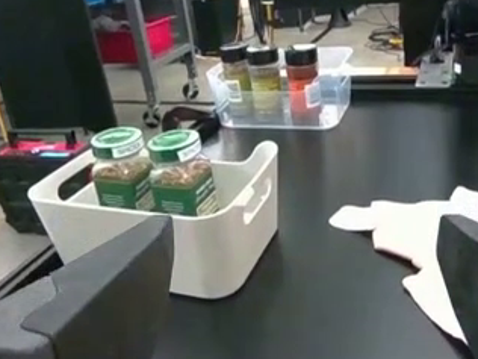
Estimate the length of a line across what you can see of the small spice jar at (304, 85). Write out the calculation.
True span ≈ 9.2 cm
Opposite edges: (300, 44), (307, 112)
Apparent span = √((307 − 300)² + (112 − 44)²) = 68 px
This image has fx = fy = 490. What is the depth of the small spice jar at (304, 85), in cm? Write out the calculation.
Distance = focal length × true span ÷ apparent span = 490 × 9.2 ÷ 68 = 66.3 cm
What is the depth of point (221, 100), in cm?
70.9
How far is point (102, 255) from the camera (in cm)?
8.3
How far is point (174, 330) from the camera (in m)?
0.363
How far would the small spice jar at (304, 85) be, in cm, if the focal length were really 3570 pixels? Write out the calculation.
Distance = focal length × true span ÷ apparent span = 3570 × 9.2 ÷ 68 = 483.0 cm
